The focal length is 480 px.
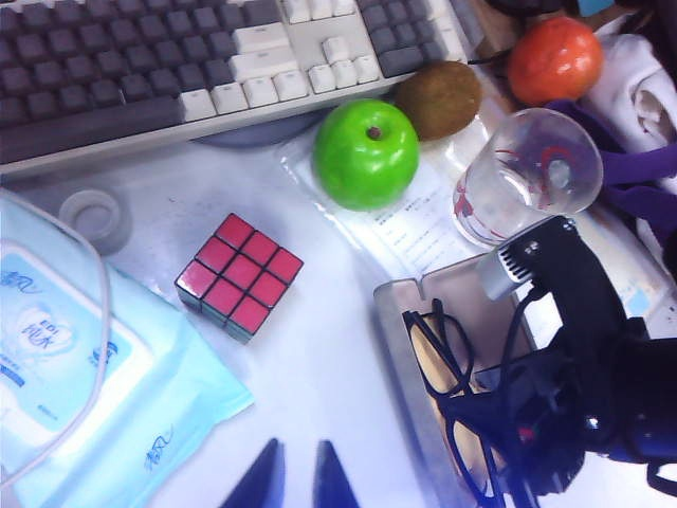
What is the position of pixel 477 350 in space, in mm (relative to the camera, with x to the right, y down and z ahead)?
(98, 72, 363)

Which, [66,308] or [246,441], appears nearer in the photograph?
[66,308]

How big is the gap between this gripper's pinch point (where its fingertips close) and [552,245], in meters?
0.187

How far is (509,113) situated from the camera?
0.453m

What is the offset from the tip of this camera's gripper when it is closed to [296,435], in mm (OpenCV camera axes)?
(-26, 87, 239)

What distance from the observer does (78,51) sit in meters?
0.323

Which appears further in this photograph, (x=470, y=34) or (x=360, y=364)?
(x=470, y=34)

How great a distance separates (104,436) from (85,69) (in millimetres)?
233

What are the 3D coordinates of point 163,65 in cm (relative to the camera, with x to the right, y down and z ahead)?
(-12.8, -13.2, 33.6)

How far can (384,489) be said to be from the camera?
0.339m

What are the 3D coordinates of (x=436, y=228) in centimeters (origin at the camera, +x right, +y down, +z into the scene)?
(7.4, -2.3, 40.0)

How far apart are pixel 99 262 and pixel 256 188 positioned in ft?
0.420

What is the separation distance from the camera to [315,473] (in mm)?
325

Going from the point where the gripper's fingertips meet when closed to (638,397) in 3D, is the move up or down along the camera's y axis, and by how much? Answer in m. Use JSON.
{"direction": "down", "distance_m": 0.026}

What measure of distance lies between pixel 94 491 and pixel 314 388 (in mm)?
145

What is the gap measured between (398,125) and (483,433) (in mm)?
209

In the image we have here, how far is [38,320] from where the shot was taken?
275 mm

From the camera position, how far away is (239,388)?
11.93 inches

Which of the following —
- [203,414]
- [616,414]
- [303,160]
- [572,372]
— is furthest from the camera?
[303,160]

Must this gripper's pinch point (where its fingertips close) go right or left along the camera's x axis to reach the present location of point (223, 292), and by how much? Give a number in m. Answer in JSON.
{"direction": "left", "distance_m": 0.066}

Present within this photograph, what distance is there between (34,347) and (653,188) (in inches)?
18.07

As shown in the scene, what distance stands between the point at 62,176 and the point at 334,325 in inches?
8.67

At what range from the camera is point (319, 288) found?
0.366 m

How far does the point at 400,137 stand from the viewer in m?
0.337

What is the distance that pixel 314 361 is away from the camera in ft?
1.150

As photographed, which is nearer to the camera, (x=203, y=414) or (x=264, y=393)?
(x=203, y=414)

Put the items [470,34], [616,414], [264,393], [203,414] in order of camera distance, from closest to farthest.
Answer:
[616,414]
[203,414]
[264,393]
[470,34]
